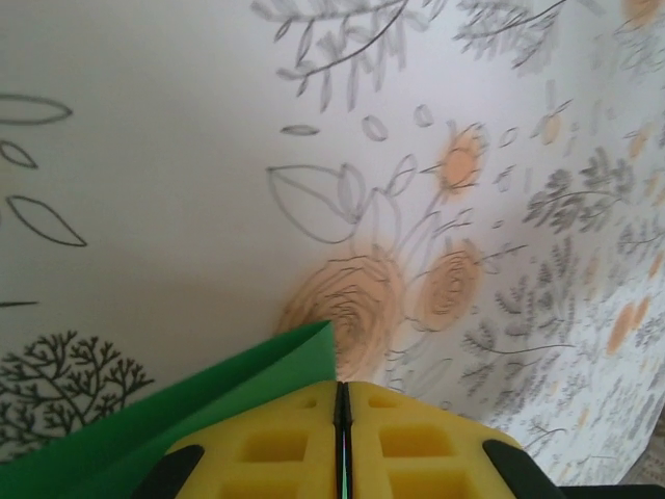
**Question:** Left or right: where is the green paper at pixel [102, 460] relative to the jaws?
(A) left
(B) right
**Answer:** A

